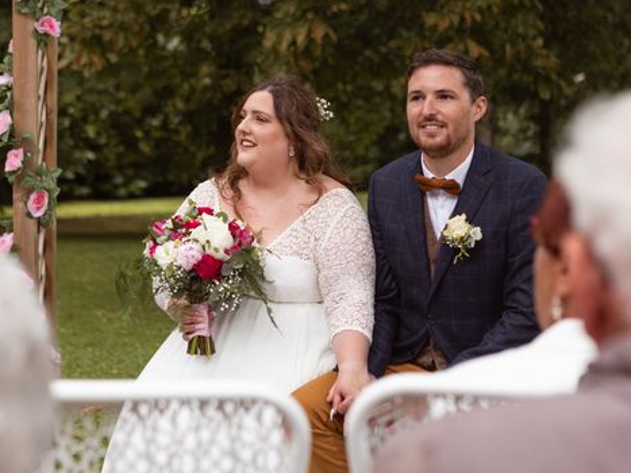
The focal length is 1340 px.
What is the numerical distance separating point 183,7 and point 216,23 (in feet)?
2.30

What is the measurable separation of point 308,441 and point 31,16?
10.7ft

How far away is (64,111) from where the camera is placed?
23.0 meters

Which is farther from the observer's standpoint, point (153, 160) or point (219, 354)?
point (153, 160)

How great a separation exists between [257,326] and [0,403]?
3.03 metres

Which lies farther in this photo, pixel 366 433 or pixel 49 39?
pixel 49 39

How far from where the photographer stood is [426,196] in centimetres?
466

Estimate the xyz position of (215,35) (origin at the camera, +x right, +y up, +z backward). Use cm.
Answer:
(-99, 198, -1317)

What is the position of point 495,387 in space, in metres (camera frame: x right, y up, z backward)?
(0.28, -0.23, -2.06)

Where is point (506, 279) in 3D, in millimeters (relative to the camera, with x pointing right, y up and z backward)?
(645, -144, -4522)

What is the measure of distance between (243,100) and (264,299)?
0.88m

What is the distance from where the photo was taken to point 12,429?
153 cm

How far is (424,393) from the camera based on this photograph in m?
2.02

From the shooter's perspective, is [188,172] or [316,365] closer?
[316,365]

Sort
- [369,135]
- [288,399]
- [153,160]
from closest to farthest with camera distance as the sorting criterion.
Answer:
[288,399] → [369,135] → [153,160]

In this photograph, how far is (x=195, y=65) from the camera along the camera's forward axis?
13900 mm

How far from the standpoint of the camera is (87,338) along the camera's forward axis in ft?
40.8

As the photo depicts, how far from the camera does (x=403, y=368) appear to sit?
4550 mm

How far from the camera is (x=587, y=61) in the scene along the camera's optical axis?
1416 cm

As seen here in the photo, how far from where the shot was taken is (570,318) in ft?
6.03

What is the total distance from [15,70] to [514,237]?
1.92 metres

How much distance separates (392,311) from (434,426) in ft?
10.1

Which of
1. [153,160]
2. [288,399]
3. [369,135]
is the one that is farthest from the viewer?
[153,160]
